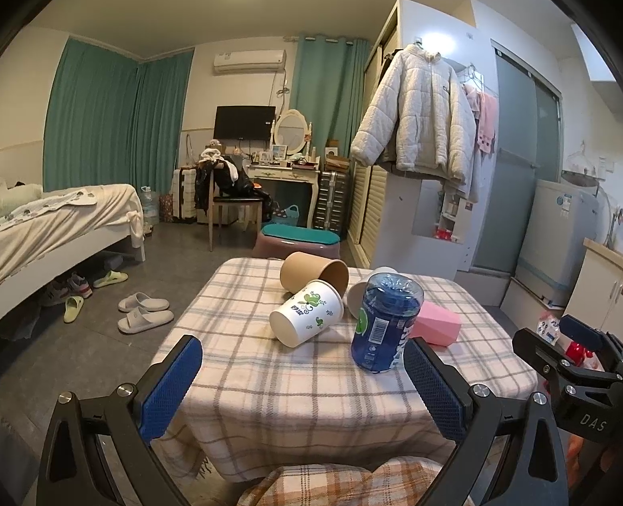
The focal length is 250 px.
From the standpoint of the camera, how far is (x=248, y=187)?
187.2 centimetres

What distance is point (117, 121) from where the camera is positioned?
223.2cm

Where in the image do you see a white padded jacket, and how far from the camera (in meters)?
(415, 110), 0.973 meters

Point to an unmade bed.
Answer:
[51, 222]

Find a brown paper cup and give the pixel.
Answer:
(313, 274)

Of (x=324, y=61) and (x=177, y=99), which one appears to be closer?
(x=324, y=61)

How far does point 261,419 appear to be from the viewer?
0.201 m

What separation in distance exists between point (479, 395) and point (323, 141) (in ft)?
9.414

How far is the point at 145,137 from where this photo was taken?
2.671m

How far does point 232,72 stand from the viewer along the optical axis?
2.358 meters

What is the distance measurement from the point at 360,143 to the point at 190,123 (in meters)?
2.672

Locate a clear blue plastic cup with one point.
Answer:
(386,322)

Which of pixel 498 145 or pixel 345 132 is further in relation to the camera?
pixel 345 132

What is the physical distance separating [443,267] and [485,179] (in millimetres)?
657

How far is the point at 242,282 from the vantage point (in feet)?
1.481

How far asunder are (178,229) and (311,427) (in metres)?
2.662

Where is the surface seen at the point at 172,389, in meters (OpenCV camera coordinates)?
(-0.051, 0.050, 0.070)

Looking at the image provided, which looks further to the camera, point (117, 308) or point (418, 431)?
point (117, 308)

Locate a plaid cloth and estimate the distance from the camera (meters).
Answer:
(311, 378), 0.255 meters

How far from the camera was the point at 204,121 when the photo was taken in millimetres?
2587

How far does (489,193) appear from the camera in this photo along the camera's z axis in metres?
1.304

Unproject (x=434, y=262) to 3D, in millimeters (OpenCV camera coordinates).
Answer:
(775, 48, 1424)
